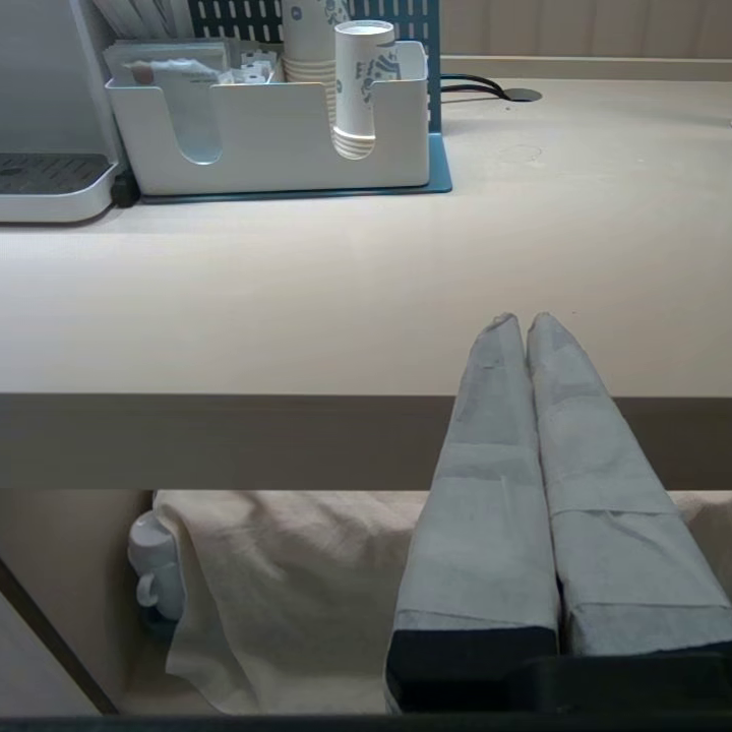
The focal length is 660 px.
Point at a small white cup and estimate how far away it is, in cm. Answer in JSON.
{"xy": [365, 37], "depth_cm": 56.9}
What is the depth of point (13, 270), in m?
0.532
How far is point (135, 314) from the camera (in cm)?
48.8
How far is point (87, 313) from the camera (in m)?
0.488
